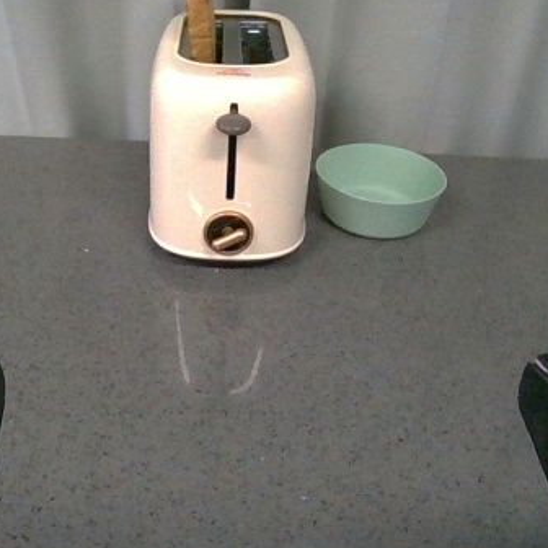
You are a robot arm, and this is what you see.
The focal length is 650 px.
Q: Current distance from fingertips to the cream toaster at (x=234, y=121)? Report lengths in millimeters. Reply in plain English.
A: The distance separating the cream toaster at (x=234, y=121) from the fingertips is 369 mm.
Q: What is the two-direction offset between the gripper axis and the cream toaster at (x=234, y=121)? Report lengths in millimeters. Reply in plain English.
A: To line the gripper up with the cream toaster at (x=234, y=121) in its own frame, it should move 16 mm to the right and 90 mm down.
